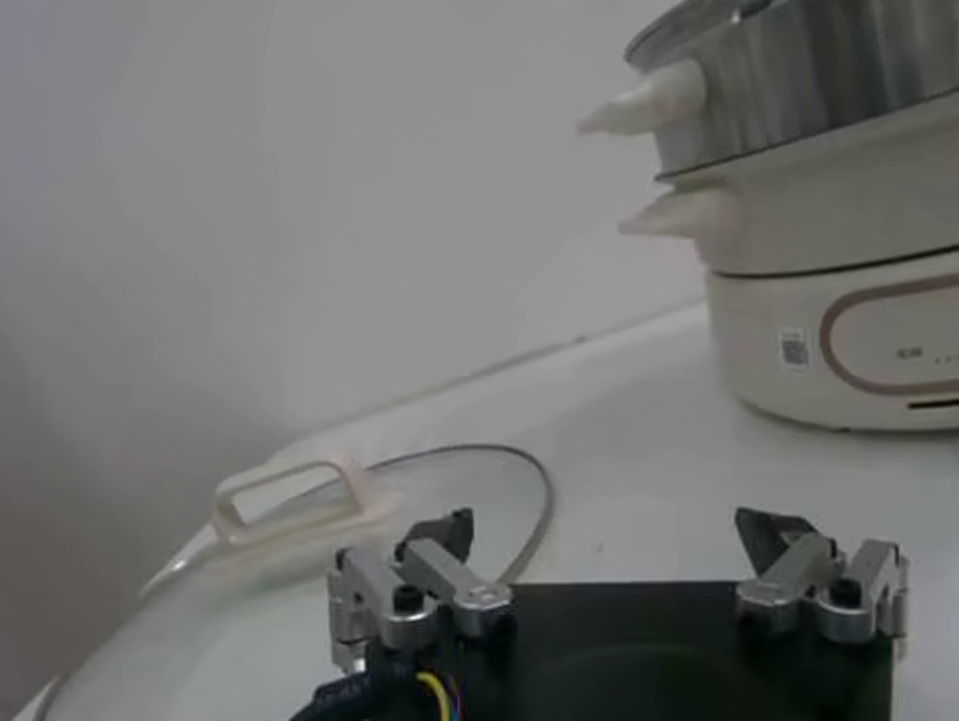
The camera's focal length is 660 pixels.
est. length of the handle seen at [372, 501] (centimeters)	10.2
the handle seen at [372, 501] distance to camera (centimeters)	38.1
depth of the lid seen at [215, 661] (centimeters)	33.1
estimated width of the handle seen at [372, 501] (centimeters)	4.3
